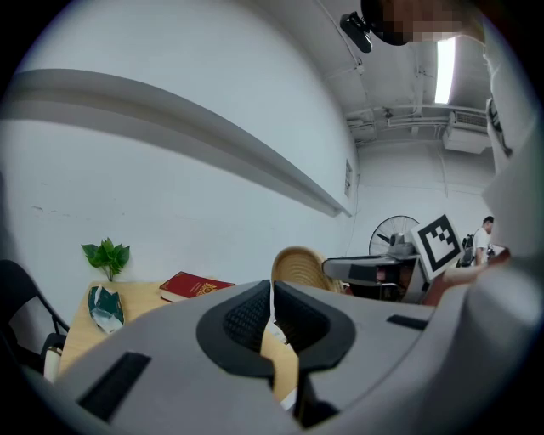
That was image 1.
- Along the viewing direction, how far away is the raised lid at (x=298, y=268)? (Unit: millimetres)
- About 221 millimeters
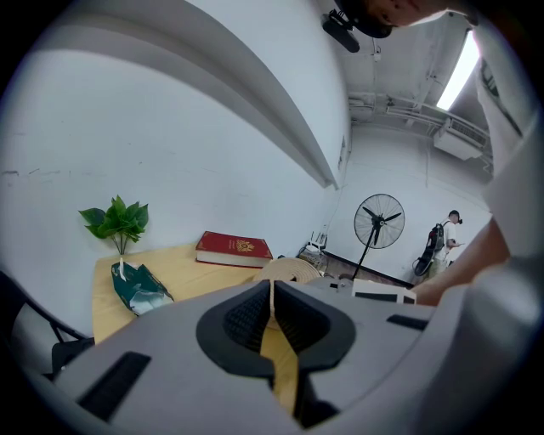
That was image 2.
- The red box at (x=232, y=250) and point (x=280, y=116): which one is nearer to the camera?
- The red box at (x=232, y=250)
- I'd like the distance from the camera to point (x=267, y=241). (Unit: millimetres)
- About 1043 millimeters
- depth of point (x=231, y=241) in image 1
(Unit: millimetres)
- About 724 millimeters
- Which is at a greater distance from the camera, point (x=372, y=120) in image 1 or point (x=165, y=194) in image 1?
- Point (x=372, y=120) in image 1
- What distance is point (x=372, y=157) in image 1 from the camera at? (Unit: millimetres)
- About 2222 millimeters
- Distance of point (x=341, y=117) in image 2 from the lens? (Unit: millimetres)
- About 1371 millimeters
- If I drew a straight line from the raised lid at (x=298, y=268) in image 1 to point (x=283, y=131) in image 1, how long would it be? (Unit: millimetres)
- About 783 millimeters
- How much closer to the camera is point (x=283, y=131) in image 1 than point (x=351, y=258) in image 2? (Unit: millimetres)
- 1814 millimeters
